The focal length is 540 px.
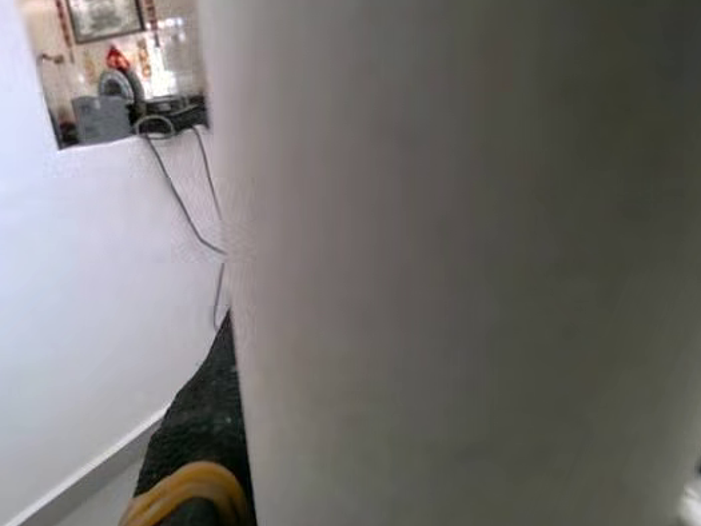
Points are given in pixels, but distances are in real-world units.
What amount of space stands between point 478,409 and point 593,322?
15mm

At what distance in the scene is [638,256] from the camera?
52mm

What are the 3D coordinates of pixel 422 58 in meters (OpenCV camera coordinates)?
(0.007, -0.019, 0.049)

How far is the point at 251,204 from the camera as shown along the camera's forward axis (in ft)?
0.190

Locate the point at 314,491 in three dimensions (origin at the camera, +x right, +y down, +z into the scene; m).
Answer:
(-0.004, 0.027, 0.065)

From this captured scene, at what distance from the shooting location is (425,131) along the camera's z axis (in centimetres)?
5.1

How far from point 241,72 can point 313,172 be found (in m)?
0.013

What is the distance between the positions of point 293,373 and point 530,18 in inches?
1.70

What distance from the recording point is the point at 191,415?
0.247ft

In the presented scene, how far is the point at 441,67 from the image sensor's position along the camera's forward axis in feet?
0.162

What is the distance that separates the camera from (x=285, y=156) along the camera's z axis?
0.055m

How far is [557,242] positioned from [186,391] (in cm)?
5.8

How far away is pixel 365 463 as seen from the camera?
0.062 meters

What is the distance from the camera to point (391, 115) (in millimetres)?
51

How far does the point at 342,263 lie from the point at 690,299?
35mm

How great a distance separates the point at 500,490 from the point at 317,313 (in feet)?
0.093

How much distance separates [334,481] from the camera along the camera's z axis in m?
0.064

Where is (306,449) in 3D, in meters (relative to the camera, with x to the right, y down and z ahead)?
(-0.005, 0.021, 0.063)
